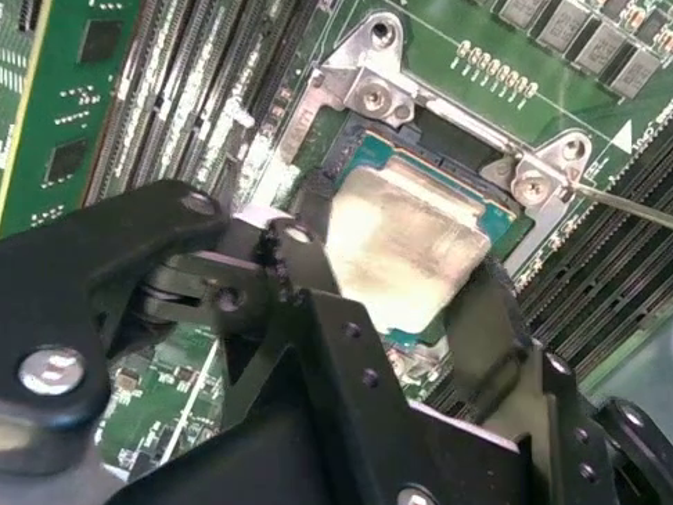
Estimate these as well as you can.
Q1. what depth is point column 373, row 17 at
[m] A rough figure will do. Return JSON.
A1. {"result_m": 0.12}

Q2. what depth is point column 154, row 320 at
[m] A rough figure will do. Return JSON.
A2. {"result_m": 0.10}

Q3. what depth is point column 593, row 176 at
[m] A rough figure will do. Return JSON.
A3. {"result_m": 0.14}

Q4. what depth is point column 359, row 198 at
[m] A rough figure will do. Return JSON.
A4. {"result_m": 0.14}

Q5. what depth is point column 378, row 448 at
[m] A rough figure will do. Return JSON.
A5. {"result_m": 0.07}

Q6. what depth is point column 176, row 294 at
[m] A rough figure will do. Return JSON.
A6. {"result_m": 0.10}

